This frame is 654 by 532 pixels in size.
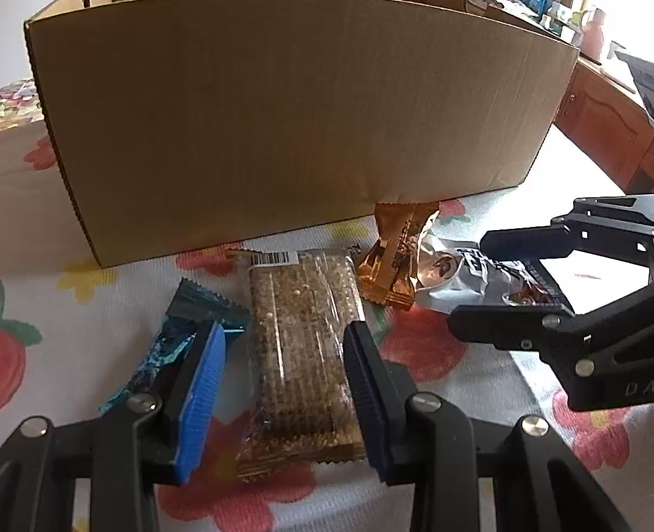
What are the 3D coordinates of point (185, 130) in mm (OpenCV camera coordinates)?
(-52, -50, 125)

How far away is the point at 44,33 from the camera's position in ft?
0.240

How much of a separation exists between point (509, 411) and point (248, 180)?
0.158 meters

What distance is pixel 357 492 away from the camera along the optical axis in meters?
0.118

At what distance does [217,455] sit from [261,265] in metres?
0.079

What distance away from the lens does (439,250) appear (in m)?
0.181

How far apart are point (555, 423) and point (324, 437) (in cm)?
11.5

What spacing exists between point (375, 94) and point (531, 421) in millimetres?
136

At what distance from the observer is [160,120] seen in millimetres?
117

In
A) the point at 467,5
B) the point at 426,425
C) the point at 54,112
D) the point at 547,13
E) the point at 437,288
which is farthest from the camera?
the point at 547,13

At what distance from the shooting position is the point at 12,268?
0.485 feet

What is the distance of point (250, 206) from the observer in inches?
6.71

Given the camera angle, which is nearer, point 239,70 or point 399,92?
point 239,70

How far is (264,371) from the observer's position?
4.92 inches

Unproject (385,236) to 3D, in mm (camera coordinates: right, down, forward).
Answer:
(28, -14, 179)

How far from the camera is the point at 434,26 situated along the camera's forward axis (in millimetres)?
130

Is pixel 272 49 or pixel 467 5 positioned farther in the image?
pixel 467 5
